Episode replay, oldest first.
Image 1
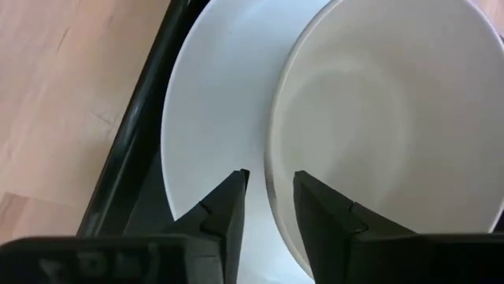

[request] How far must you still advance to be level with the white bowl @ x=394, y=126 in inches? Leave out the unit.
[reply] 3.1
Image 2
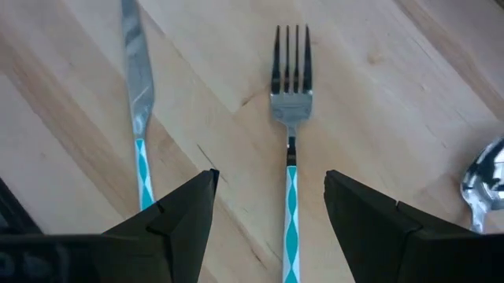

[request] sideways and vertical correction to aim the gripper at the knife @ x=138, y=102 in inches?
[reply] left: 3.8; up: 0.6
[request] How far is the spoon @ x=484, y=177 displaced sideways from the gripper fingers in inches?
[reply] right: 5.2
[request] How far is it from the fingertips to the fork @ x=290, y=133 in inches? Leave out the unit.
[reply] 3.0
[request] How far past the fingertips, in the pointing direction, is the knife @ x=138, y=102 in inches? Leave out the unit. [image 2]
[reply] 3.7
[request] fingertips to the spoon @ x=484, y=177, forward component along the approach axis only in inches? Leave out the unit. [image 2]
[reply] 1.7
